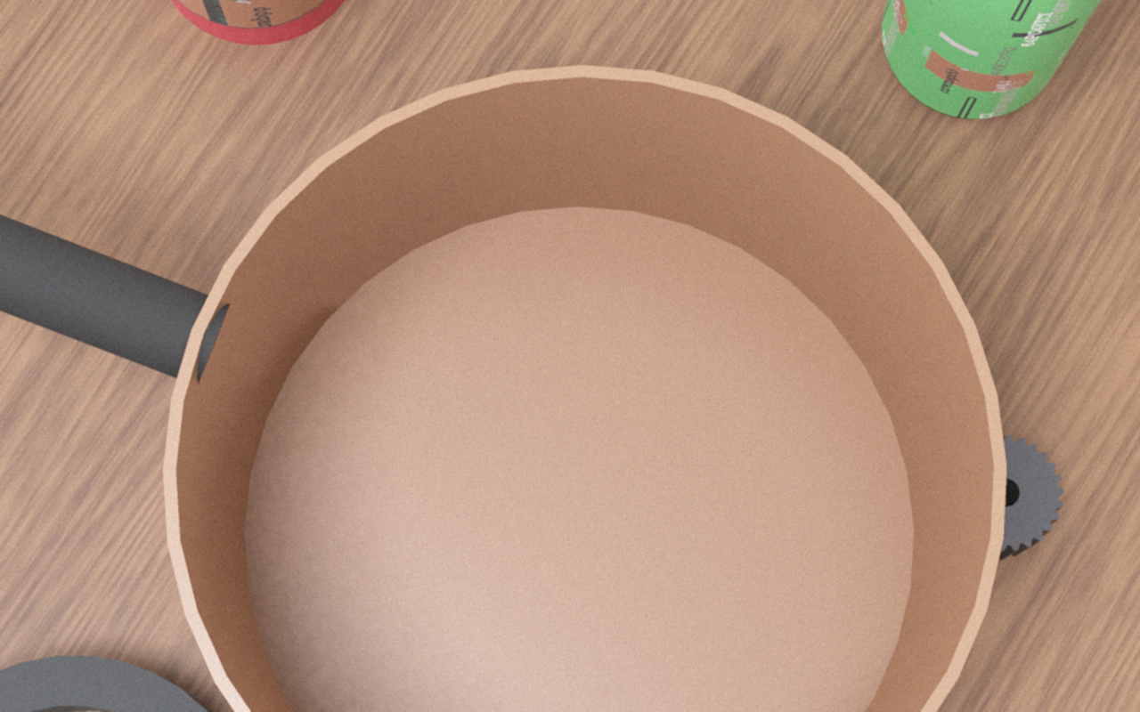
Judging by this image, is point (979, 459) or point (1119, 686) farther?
point (1119, 686)

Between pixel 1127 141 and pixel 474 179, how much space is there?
0.196 m

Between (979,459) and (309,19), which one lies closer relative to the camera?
(979,459)

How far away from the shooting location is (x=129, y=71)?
0.727m

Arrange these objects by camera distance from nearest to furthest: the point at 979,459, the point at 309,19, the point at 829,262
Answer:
the point at 979,459, the point at 829,262, the point at 309,19

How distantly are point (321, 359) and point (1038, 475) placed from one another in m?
0.204

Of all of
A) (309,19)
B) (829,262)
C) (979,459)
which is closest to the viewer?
(979,459)

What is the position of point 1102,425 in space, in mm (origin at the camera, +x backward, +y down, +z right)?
(-709, 20, 152)

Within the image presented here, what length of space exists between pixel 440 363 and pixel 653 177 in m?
0.083

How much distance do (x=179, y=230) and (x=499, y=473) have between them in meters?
0.117

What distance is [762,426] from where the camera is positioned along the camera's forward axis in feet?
2.309

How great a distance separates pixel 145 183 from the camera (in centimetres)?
72.1

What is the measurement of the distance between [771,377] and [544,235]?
77 mm

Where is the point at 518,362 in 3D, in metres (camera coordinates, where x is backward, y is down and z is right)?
(-0.707, 0.002, -0.015)

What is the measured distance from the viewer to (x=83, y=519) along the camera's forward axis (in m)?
0.701

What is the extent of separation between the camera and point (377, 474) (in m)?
0.700

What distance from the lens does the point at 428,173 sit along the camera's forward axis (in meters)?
0.653

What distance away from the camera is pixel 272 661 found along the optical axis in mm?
689

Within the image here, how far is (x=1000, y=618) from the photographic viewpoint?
697 mm

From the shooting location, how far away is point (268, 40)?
2.381 ft

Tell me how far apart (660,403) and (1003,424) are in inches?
3.87

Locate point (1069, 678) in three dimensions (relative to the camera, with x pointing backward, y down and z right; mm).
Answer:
(-694, 90, 140)
